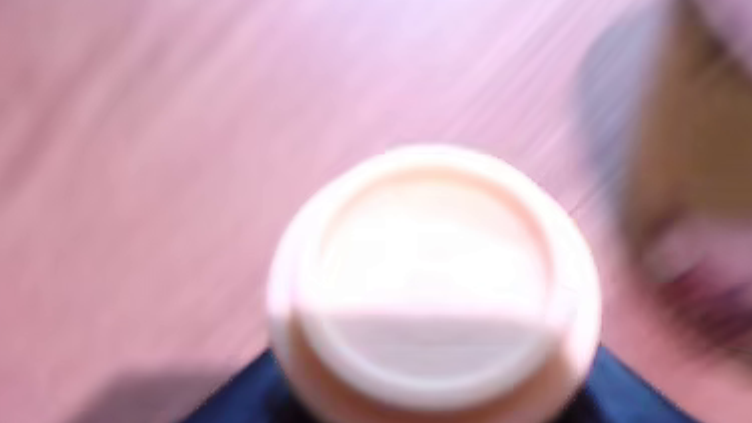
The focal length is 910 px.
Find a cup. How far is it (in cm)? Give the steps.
Location: (436, 283)
Endpoints: (318, 192), (548, 422)
Apparent size = sqrt((548 - 318)^2 + (422 - 192)^2) = 325 px
Physical size: about 3.2 cm
Distance from the camera = focal length * physical size / apparent size = 910 * 3.2 / 325 = 9.0 cm
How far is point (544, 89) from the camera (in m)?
0.22
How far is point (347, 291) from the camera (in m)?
0.09
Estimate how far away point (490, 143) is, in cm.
20.8
